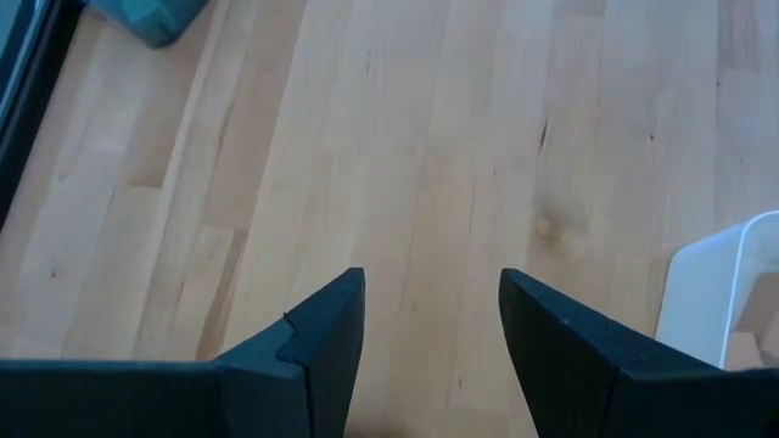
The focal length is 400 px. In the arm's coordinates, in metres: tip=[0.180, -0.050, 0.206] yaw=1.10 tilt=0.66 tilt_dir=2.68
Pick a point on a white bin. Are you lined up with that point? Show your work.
White bin: at (718, 265)
Where the gripper would land if lowered straight down: (409, 329)
Offset right in the image ≈ 0.200 m
Offset up in the image ≈ 0.035 m
Image right, in the arm's axes = (cos(yaw), sin(yaw)) = (cos(1.10), sin(1.10)) = (0.454, 0.891)
Image up, in the arm's axes = (-sin(yaw), cos(yaw)) = (-0.891, 0.454)
Move = offset right · image right + offset up · image up = 0.200 · (0.454, 0.891) + 0.035 · (-0.891, 0.454) = (0.060, 0.194) m
Target = tip + move = (0.180, -0.050) + (0.060, 0.194) = (0.240, 0.144) m
Length of the move = √(0.060² + 0.194²) = 0.203 m
Lined up (within 0.02 m)? 0.203 ≥ 0.02, so no
